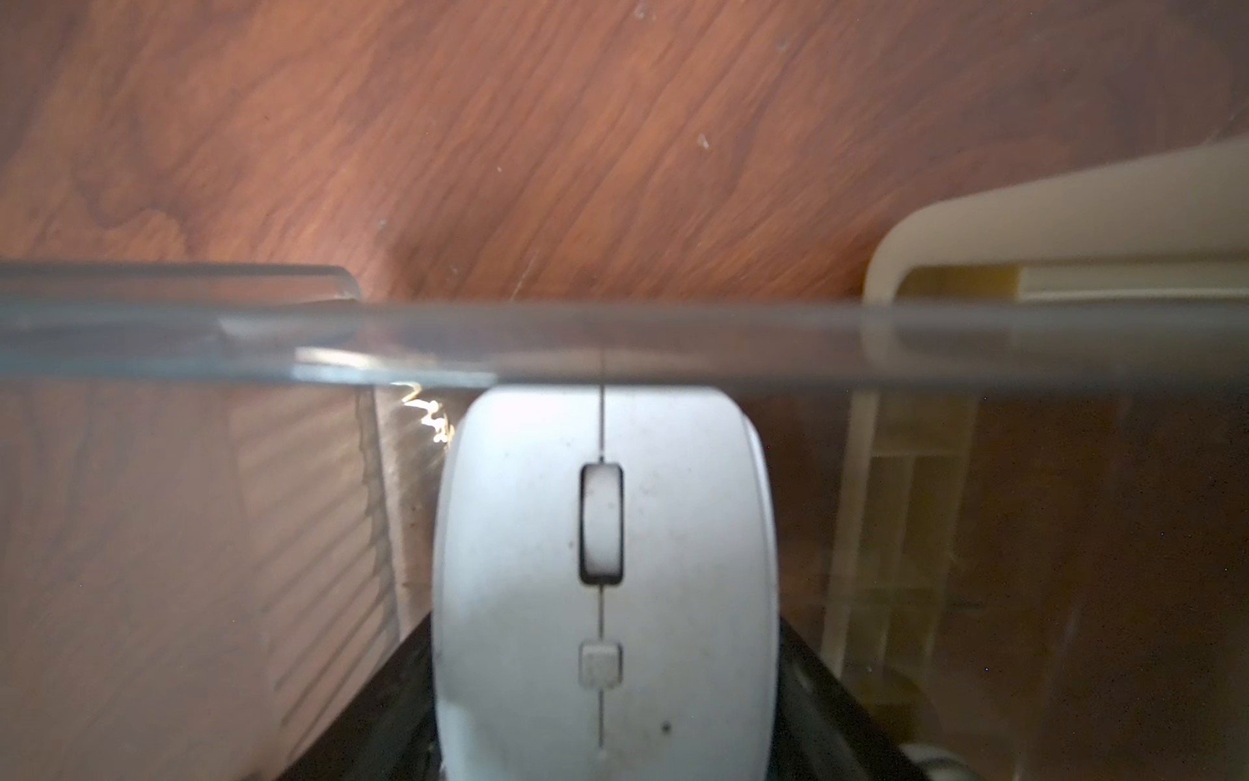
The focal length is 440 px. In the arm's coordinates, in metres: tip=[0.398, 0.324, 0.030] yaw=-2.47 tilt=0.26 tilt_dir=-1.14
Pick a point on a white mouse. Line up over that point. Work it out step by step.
White mouse: pixel (587, 606)
Where the gripper would land: (608, 585)
Gap right in the image ≈ -0.006 m
Gap up in the image ≈ 0.026 m, after correcting for the viewing angle (in raw pixels, the point is below the landing spot)
Image right, in the arm's axes = (cos(yaw), sin(yaw)) = (cos(-2.47), sin(-2.47)) = (-0.783, -0.622)
Image up, in the arm's axes = (-sin(yaw), cos(yaw)) = (0.622, -0.783)
Move = gap right · image right + gap up · image up = -0.006 · (-0.783, -0.622) + 0.026 · (0.622, -0.783) = (0.021, -0.017) m
Goal = tip + move = (0.398, 0.324) + (0.021, -0.017) = (0.419, 0.307) m
Length of the move = √(0.021² + (-0.017)²) = 0.027 m
Lined up before the move (within 0.02 m)? 0.027 ≥ 0.02, so no
